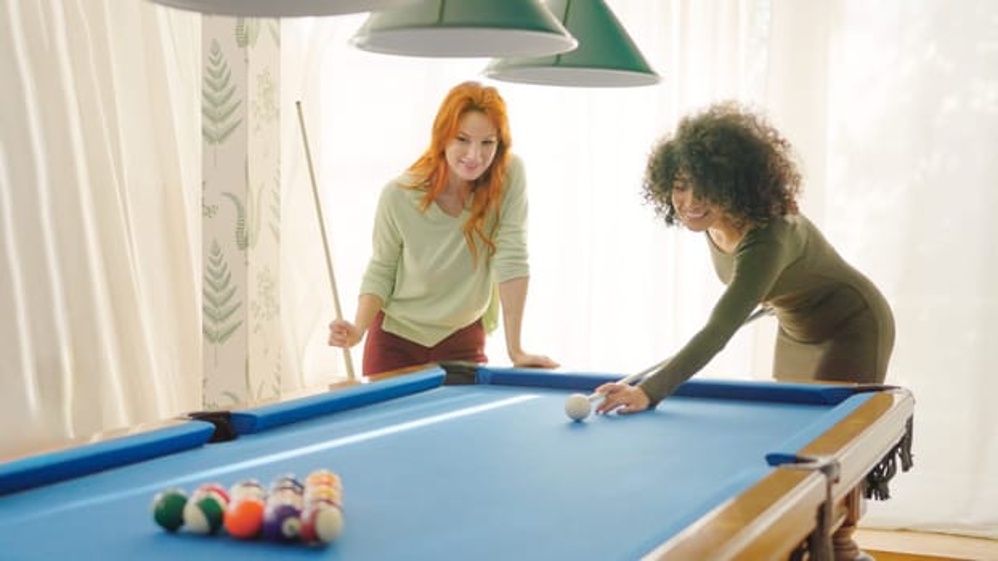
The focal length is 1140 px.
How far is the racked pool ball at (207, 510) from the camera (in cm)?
135.4
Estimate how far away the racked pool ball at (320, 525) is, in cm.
131.1
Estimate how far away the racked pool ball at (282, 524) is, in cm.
131.8
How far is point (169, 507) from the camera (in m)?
1.367
